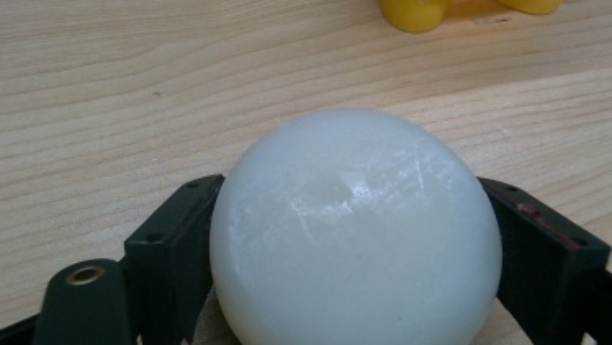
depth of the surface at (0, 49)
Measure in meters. Its depth is about 0.147 m.
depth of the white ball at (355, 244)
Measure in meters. Its depth is about 0.070 m.
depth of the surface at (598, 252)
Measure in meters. Its depth is about 0.063 m.
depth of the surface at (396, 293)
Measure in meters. Its depth is about 0.067 m.
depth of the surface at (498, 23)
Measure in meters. Its depth is about 0.162 m.
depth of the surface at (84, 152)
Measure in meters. Its depth is about 0.125 m.
